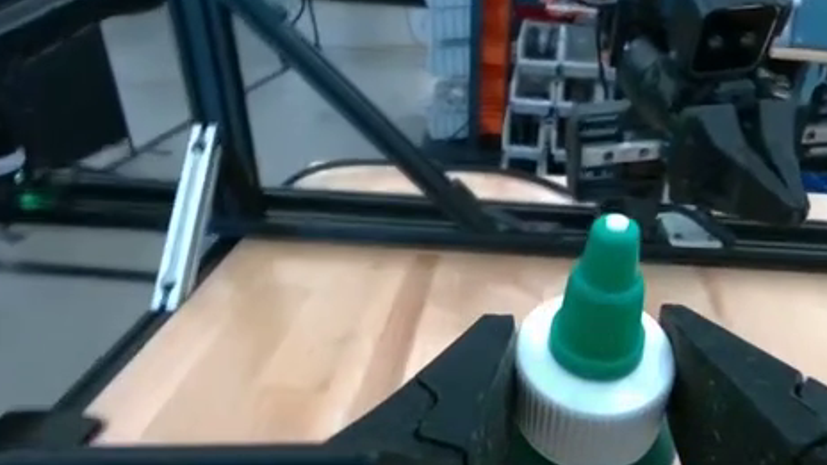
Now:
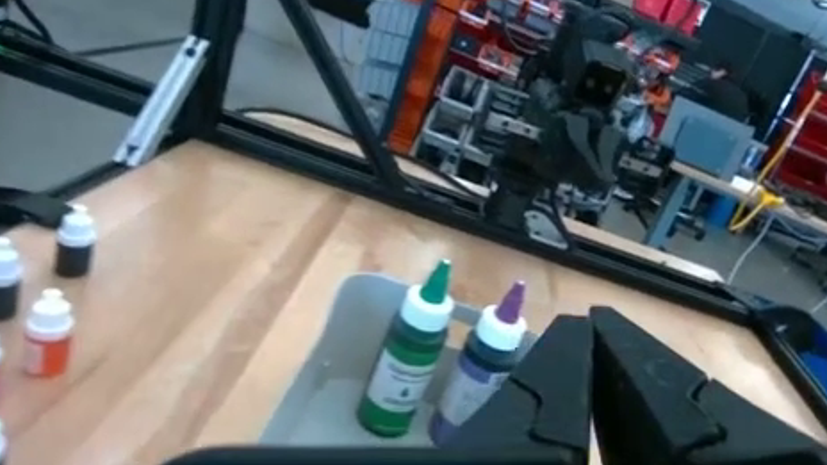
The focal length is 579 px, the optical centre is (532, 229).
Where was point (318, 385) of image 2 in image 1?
out of view
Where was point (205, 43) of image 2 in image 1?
[213, 128]
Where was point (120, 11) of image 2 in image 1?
hidden
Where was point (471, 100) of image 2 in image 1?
[551, 53]
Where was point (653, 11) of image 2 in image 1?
out of view
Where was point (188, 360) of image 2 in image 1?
out of view
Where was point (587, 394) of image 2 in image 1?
on the gripper
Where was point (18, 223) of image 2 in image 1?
out of view
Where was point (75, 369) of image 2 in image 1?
out of view
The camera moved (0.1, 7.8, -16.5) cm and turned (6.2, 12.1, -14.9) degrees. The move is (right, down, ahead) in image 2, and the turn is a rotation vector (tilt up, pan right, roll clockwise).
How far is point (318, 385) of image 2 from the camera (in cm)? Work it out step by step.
Same point in image 1: out of view, so can't triangulate
Depth by eye: about 36.3 cm
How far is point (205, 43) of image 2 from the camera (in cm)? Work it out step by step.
Same point in image 1: (213, 128)
Lens distortion: small
With the camera's turn undone = (213, 128) rotated by (-6.2, -12.1, 14.9) degrees = (77, 76)
Shift in x = 77 - 205 = -128 px
Pixels from centre = 77 - 532 = -455 px
Depth = (focal length * move right - pixels from centre * move ahead) / shift = (579 * 0.1 - (-455) * (-16.5)) / (-128) = (57.9 - 7507.5) / (-128) = -7449.6 / (-128) = 58.2 cm
